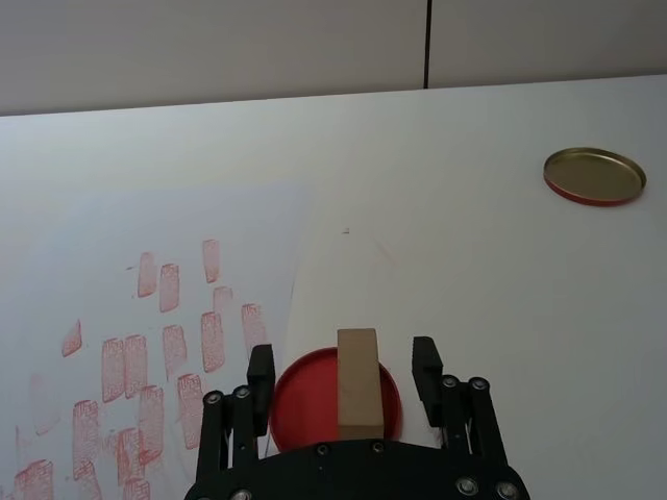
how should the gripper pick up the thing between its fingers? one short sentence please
close the fingers evenly on its two long sides and lift it straight up so the red doesn't smear.
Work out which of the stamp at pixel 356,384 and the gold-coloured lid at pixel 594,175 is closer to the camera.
It's the stamp.
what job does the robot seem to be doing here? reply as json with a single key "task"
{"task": "stamping red marks onto paper with a block"}
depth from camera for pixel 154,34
Estimated at 40.8 cm.
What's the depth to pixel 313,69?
Depth: 42.1 cm.
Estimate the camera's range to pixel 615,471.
Roughly 17.6 cm.
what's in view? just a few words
wooden-looking block, red round dish, gold lid, marked paper, black gripper
